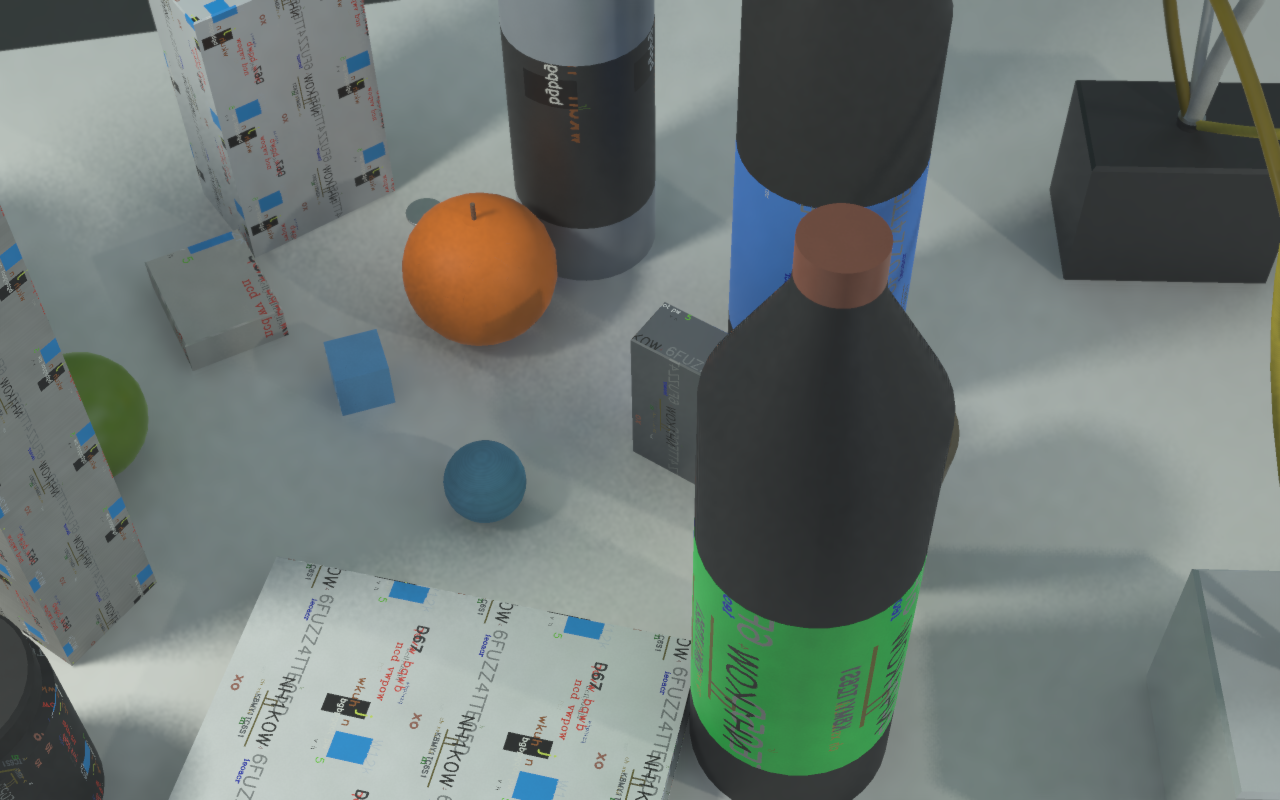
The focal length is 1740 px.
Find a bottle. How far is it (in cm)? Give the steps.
Pixel: (812, 519)
Opposite edges: (695, 499), (936, 505)
Size in pixels = √((936 − 695)² + (505 − 499)²) = 241 px
True size ≈ 8.4 cm
Depth = focal length × true size / size in pixels = 1740 × 8.4 / 241 = 60.6 cm
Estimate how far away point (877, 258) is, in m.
0.53
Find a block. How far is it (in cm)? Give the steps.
Pixel: (359, 372)
Opposite edges: (350, 335), (369, 408)
Size in pixels = √((369 − 350)² + (408 − 335)²) = 75 px
True size ≈ 3.9 cm
Depth = focal length × true size / size in pixels = 1740 × 3.9 / 75 = 90.5 cm
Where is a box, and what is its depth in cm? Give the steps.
Pixel: (216, 299)
Opposite edges: (167, 317), (265, 280)
Size in pixels = √((265 − 167)² + (317 − 280)²) = 105 px
True size ≈ 5.4 cm
Depth = focal length × true size / size in pixels = 1740 × 5.4 / 105 = 89.5 cm
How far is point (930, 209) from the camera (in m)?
0.98
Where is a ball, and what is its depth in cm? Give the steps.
Pixel: (484, 481)
Opposite edges: (443, 481), (525, 481)
Size in pixels = 525 − 443 = 82 px
True size ≈ 3.9 cm
Depth = focal length × true size / size in pixels = 1740 × 3.9 / 82 = 82.8 cm
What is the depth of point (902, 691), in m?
0.79
